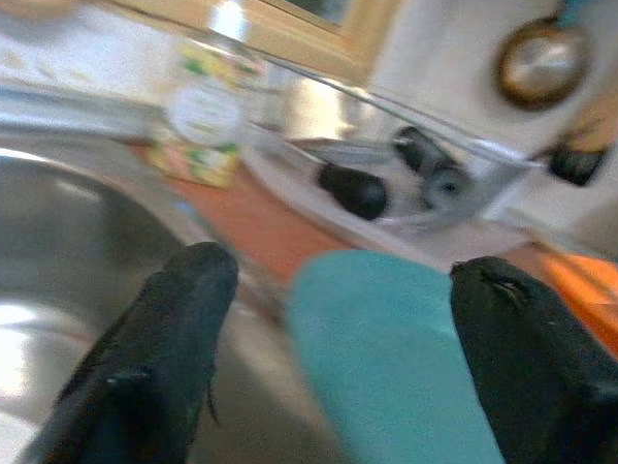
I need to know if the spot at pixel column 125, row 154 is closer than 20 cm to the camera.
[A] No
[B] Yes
A
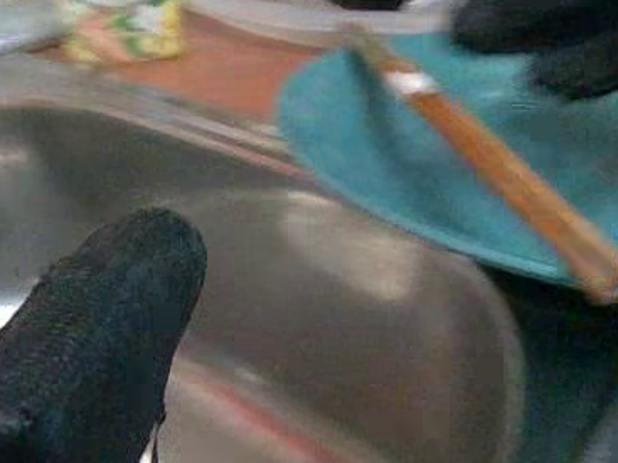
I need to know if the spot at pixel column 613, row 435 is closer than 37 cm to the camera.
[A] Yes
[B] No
A
